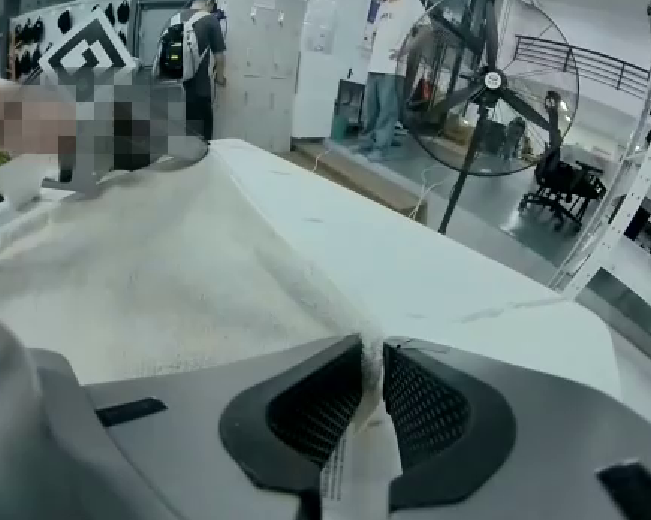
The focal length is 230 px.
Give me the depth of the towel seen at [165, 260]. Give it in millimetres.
173 millimetres.

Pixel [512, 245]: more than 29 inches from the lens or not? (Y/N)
Y.

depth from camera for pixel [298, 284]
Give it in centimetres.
16.1 centimetres or so.

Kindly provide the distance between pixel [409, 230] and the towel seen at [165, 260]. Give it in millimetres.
It's about 232 millimetres.

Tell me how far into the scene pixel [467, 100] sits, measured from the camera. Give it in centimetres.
It's roughly 64.2 centimetres from the lens.

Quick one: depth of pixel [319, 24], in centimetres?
I'd say 176.4 centimetres.

